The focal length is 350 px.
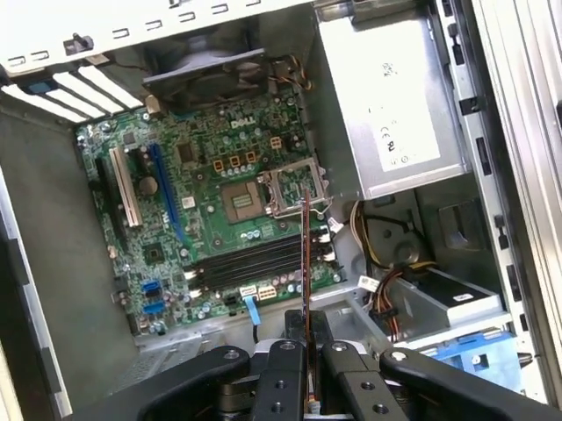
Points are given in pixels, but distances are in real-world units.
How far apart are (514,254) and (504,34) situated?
0.149 m

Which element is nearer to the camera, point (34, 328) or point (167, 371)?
point (167, 371)

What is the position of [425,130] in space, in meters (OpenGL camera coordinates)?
(0.103, 0.060, -0.247)

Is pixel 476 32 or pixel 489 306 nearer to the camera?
pixel 476 32

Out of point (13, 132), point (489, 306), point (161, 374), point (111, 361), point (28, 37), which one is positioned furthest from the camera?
point (111, 361)

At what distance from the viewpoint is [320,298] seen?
1.311 ft

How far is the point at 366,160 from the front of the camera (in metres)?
0.246

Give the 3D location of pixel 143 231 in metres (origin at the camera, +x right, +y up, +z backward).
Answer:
(-0.153, -0.019, -0.384)

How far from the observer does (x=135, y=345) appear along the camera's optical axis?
0.390 metres

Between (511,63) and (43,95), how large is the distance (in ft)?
1.189

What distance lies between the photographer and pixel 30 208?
11.23 inches

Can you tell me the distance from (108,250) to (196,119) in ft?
0.572

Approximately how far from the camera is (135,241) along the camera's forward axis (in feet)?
1.260

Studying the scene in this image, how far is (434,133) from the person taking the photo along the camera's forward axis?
0.247 meters

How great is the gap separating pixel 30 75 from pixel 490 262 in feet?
1.167

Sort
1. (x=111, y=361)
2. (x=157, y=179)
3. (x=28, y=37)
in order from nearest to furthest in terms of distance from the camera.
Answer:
(x=28, y=37) → (x=111, y=361) → (x=157, y=179)

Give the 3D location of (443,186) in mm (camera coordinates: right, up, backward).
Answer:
(147, 26, -316)

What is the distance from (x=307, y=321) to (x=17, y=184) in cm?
26.8

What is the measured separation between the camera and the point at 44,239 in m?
0.292

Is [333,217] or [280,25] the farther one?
[333,217]

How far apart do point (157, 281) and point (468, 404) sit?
35.3 centimetres

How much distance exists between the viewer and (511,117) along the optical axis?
0.753 ft

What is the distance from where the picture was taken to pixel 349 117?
0.245m
